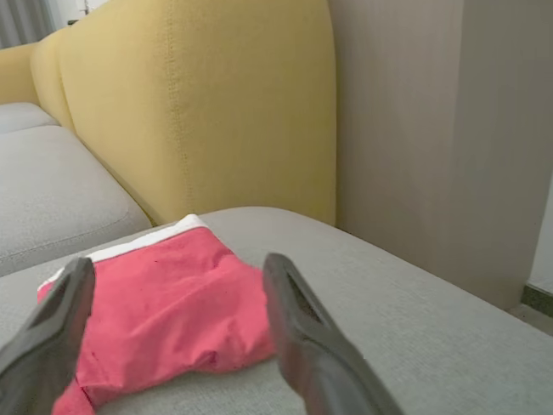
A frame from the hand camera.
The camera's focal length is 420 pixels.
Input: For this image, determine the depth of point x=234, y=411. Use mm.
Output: 240
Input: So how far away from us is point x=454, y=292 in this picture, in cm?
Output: 36.2
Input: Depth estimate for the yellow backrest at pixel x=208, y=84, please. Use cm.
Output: 59.8
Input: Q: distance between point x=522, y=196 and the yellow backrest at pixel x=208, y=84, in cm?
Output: 53.0
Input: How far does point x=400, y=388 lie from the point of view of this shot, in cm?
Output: 26.5
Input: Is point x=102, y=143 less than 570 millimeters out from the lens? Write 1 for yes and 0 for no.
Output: 0
